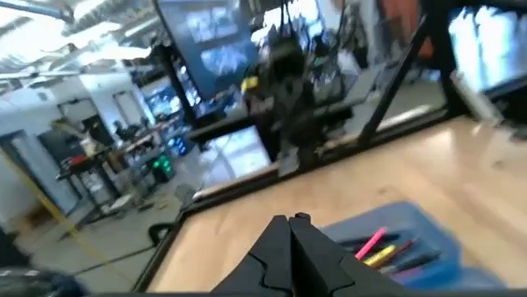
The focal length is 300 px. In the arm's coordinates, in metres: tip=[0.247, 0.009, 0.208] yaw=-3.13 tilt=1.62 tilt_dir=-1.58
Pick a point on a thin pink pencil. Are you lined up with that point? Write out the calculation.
Thin pink pencil: pixel (381, 230)
Going straight down, the gripper lands: below the image
Gap right in the image ≈ 0.090 m
Gap up in the image ≈ 0.274 m
Image right, in the arm's axes = (cos(yaw), sin(yaw)) = (cos(-3.13), sin(-3.13)) = (-1.000, -0.012)
Image up, in the arm's axes = (-sin(yaw), cos(yaw)) = (0.012, -1.000)
Move = gap right · image right + gap up · image up = 0.090 · (-1.000, -0.012) + 0.274 · (0.012, -1.000) = (-0.087, -0.275) m
Goal = tip + move = (0.247, 0.009) + (-0.087, -0.275) = (0.160, -0.266) m
Length of the move = √((-0.087)² + (-0.275)²) = 0.288 m
Lined up (within 0.02 m)? 0.288 ≥ 0.02, so no
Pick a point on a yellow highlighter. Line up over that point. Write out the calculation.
Yellow highlighter: pixel (377, 259)
Going straight down, the gripper lands: below the image
Gap right in the image ≈ 0.066 m
Gap up in the image ≈ 0.232 m
Image right, in the arm's axes = (cos(yaw), sin(yaw)) = (cos(-3.13), sin(-3.13)) = (-1.000, -0.012)
Image up, in the arm's axes = (-sin(yaw), cos(yaw)) = (0.012, -1.000)
Move = gap right · image right + gap up · image up = 0.066 · (-1.000, -0.012) + 0.232 · (0.012, -1.000) = (-0.063, -0.233) m
Goal = tip + move = (0.247, 0.009) + (-0.063, -0.233) = (0.184, -0.224) m
Length of the move = √((-0.063)² + (-0.233)²) = 0.241 m
Lined up before moving (within 0.02 m)? 0.241 ≥ 0.02, so no
